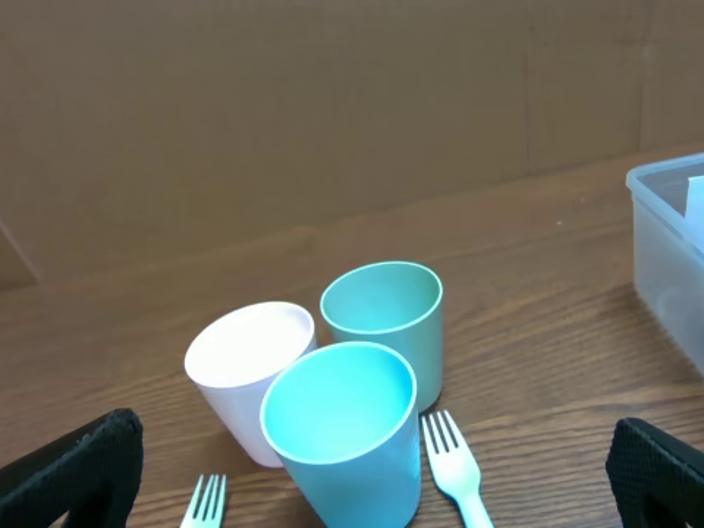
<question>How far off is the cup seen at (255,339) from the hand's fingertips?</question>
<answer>Approx. 8.7 inches</answer>
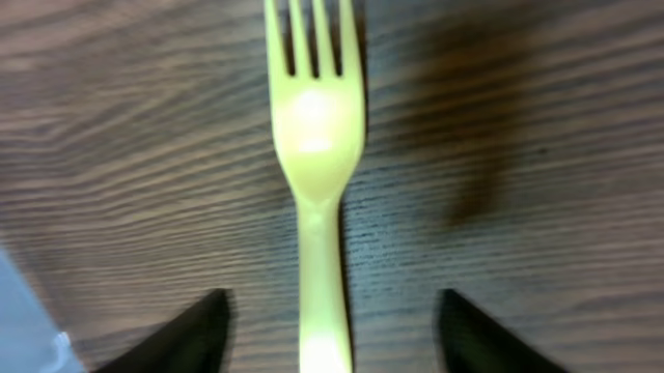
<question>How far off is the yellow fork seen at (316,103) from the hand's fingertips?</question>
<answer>Approx. 2.2 inches</answer>
